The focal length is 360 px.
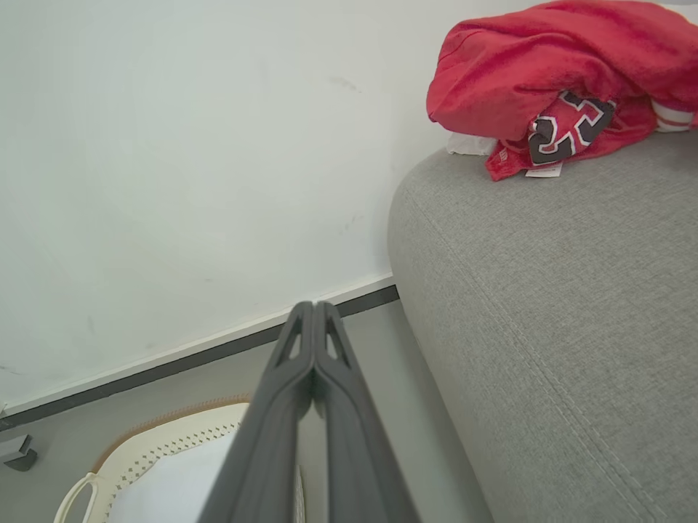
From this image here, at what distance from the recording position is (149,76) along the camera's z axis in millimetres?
485

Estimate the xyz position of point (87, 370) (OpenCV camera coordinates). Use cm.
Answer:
(-60.4, 24.9, 74.2)

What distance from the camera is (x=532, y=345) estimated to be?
0.23 m

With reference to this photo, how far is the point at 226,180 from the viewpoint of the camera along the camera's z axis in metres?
0.58

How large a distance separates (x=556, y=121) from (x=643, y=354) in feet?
0.60

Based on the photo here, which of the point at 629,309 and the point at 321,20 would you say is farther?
the point at 321,20

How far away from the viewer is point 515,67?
0.28 metres

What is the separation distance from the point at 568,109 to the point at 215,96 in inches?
17.43

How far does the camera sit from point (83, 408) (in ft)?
2.54

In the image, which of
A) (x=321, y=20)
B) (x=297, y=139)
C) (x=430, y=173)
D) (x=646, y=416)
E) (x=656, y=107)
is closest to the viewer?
(x=646, y=416)

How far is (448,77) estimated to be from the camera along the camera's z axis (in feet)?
1.12

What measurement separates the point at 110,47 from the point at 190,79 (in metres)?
0.11

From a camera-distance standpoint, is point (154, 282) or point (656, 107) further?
point (154, 282)

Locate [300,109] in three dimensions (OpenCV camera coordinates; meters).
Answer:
(-0.074, -0.227, 0.542)

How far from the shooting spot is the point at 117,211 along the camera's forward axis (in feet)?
1.88

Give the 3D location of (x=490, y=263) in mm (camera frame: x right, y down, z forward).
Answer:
(108, 2, 284)

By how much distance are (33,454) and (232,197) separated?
0.74 m

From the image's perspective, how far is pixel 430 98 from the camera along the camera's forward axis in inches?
14.15

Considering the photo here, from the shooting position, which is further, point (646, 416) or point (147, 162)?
point (147, 162)

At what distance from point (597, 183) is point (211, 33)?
48.3 centimetres

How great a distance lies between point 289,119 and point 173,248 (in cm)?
30.8

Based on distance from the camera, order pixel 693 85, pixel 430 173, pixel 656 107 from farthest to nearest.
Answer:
pixel 430 173, pixel 656 107, pixel 693 85

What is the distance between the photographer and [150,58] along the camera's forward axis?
47.5cm
